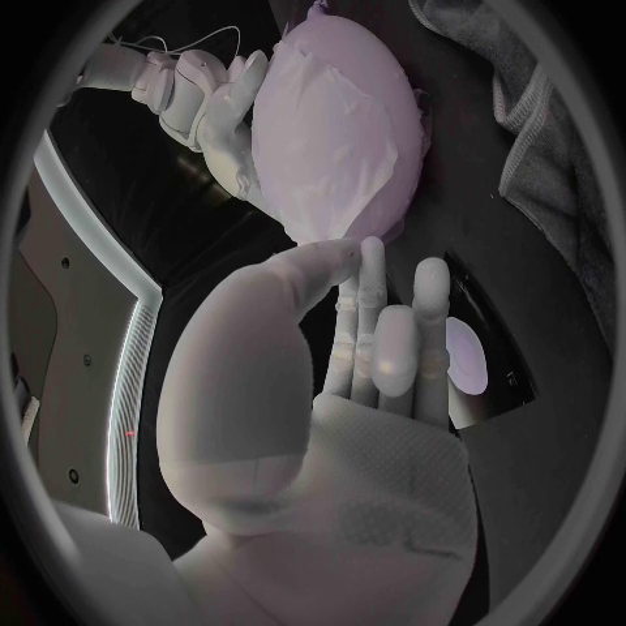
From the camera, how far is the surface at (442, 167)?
11.4 cm.
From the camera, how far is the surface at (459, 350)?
16.3 cm.
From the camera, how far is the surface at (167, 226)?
89.1 cm.
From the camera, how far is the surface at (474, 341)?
13.6 cm.
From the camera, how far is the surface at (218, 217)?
98.8 cm.
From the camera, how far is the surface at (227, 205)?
96.1 cm.
